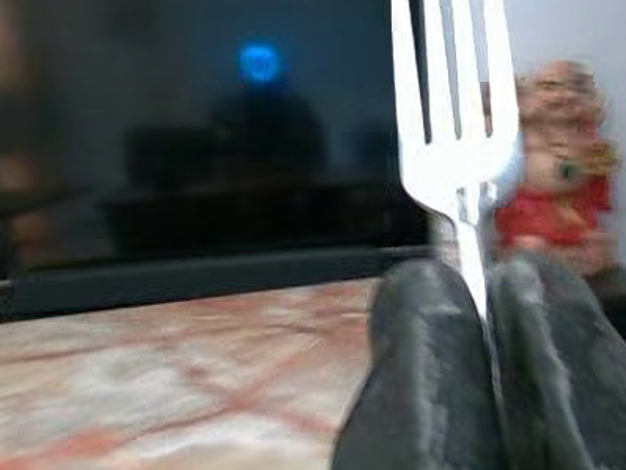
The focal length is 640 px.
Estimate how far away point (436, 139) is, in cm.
11.9
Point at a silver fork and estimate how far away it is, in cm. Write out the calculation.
Location: (463, 175)
Endpoints: (400, 147), (519, 139)
Size in pixels = √((519 - 400)² + (147 - 139)²) = 119 px
Actual size ≈ 2.3 cm
Distance from the camera = focal length · actual size / size in pixels = 640 · 2.3 / 119 = 12.4 cm
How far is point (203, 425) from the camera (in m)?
0.515
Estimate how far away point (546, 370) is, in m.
0.068
